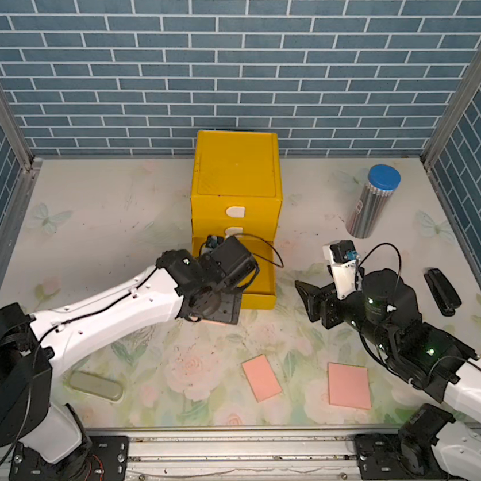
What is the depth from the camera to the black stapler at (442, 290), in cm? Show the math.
Real span ≈ 10.9 cm
Edges: (431, 267), (454, 313)
Span in the image = sqrt((454 - 431)^2 + (313 - 267)^2) = 51 px
Focal length ≈ 420 px
Depth = focal length * real span / span in the image = 420 * 10.9 / 51 = 89.8 cm
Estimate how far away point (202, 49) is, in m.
1.006
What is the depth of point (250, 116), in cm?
116.2
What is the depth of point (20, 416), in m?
0.437
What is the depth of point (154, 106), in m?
1.134
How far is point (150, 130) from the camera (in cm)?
119.9
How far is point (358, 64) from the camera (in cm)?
103.9
